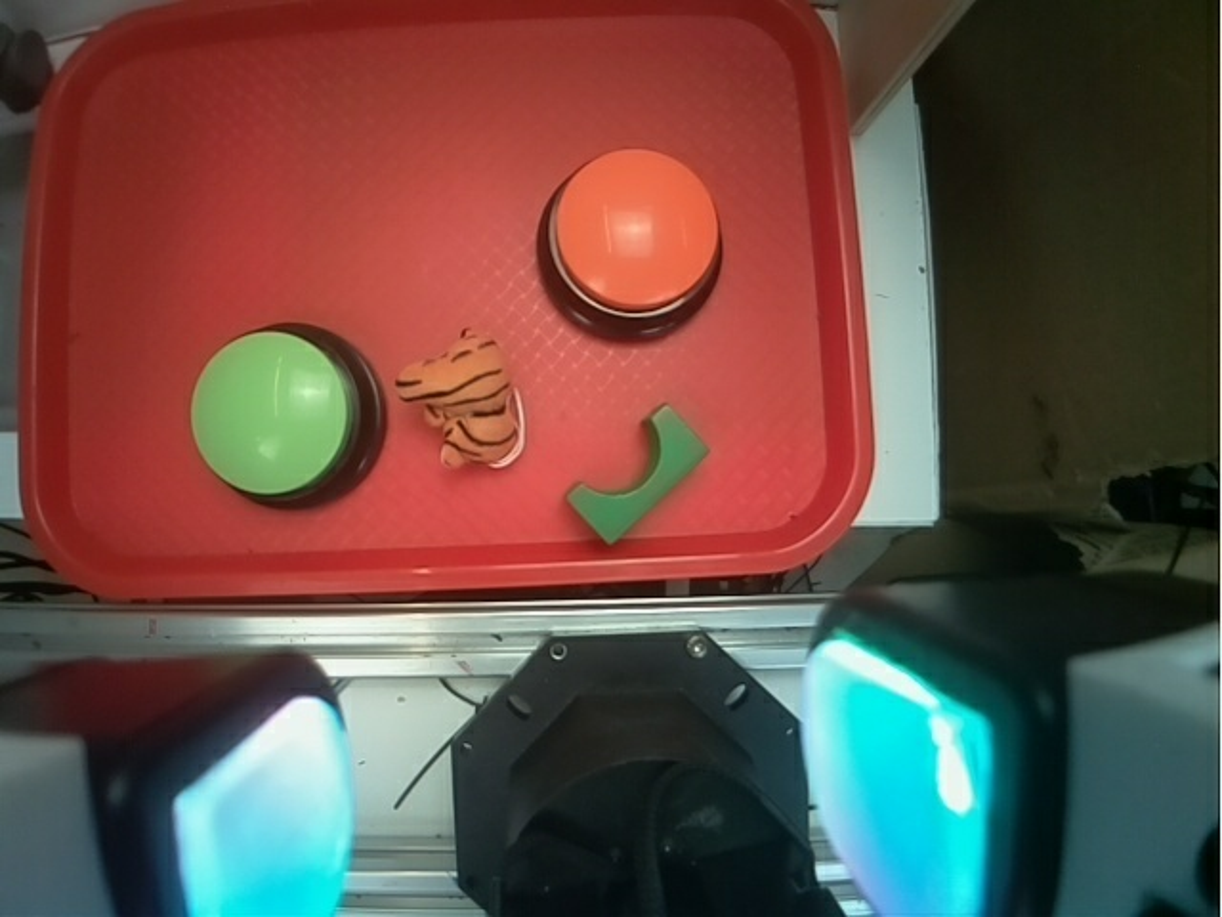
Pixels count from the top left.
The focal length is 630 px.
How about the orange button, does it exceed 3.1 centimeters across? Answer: yes
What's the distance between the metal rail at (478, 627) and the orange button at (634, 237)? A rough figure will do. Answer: 19 centimeters
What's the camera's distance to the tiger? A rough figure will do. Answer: 27 centimeters
